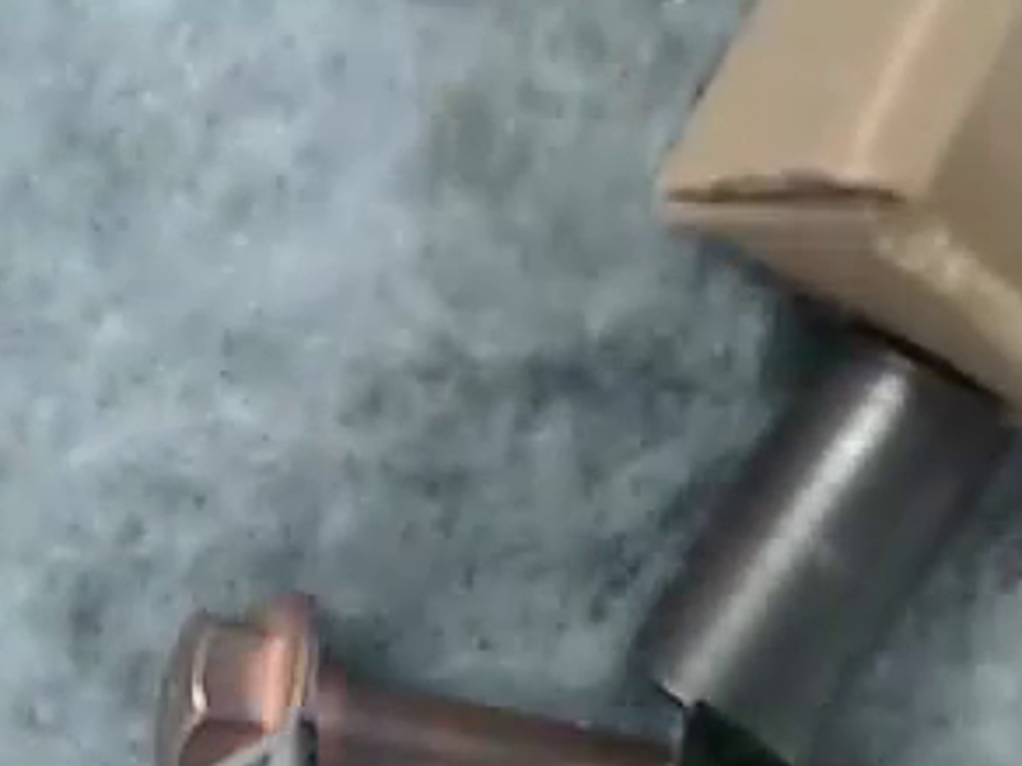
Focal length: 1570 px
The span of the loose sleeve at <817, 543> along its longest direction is 1.3in.
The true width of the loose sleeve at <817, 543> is 0.7in.
